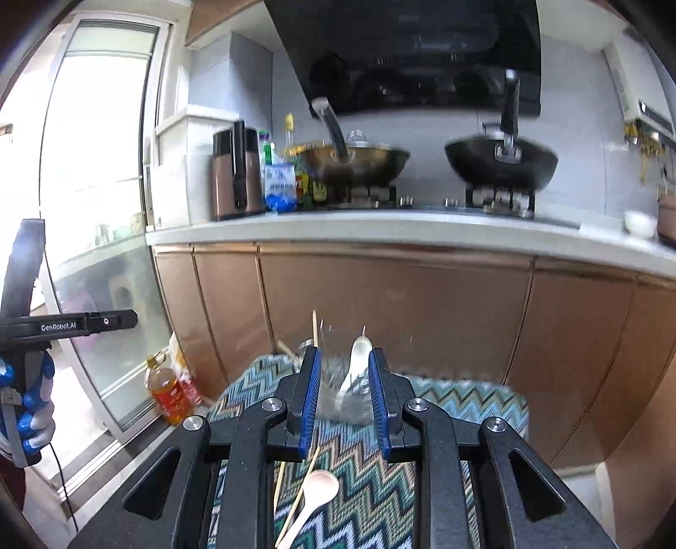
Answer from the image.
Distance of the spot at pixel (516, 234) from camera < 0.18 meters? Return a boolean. False
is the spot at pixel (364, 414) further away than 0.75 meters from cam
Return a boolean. False
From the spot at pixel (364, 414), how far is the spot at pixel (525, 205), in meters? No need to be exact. 0.68 meters
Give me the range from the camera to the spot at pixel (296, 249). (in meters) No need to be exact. 0.52 meters
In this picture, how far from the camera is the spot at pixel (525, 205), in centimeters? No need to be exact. 58 centimeters
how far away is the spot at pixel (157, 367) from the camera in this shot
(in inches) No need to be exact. 32 inches
